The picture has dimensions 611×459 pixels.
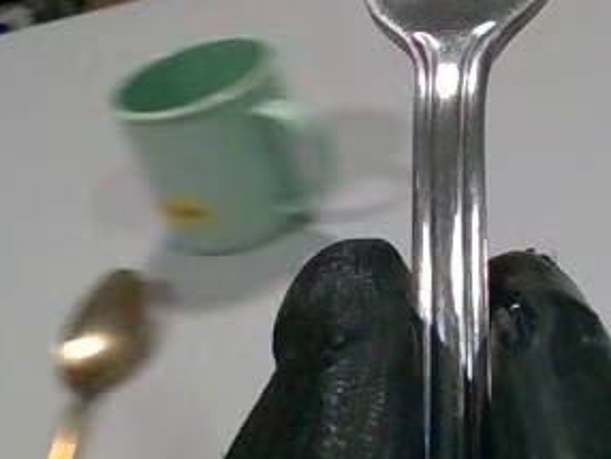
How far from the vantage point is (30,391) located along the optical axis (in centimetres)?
38.4

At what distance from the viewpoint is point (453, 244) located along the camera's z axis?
9.3 cm

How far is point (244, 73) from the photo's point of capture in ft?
1.369

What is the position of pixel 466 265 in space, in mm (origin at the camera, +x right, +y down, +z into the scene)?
(17, 4, 91)

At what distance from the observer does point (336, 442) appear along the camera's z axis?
6.4 centimetres

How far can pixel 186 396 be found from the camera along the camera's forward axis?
35.3cm

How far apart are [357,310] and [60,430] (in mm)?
305

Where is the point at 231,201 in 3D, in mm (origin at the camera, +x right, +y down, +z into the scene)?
(-31, -12, 386)

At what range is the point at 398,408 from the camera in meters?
0.069

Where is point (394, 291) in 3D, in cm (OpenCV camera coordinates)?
(0.9, 0.6, 8.8)

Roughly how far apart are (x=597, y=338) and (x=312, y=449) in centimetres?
2.8

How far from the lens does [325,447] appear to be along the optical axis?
2.52 inches

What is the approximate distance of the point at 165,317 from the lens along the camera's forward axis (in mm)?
400

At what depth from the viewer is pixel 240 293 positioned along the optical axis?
0.397m

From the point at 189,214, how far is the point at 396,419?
13.00 inches
